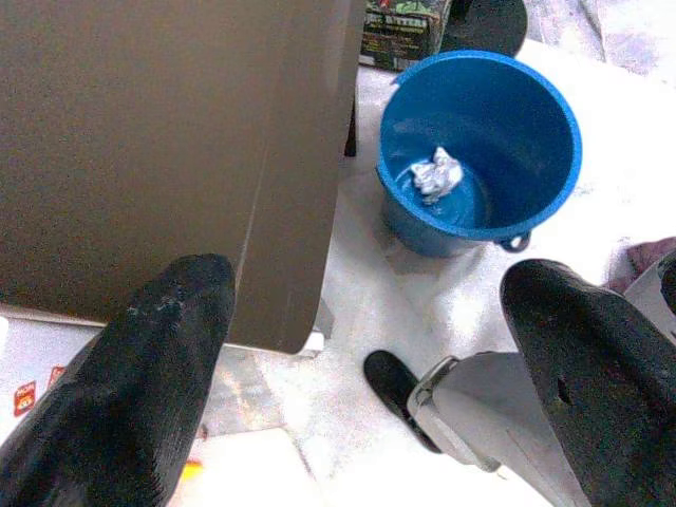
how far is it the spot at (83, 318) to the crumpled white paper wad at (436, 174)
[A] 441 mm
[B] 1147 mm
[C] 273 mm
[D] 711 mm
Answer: [D]
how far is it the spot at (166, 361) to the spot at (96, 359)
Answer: 9 mm.
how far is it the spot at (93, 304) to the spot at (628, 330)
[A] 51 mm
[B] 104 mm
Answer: [B]
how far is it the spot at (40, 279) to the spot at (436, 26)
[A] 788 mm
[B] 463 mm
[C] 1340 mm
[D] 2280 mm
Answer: [A]
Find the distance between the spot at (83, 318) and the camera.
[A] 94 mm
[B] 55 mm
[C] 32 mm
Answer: [A]
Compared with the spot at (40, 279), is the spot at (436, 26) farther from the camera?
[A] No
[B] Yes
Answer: [B]
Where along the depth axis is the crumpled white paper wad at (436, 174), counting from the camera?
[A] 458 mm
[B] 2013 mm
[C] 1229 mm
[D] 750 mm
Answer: [D]
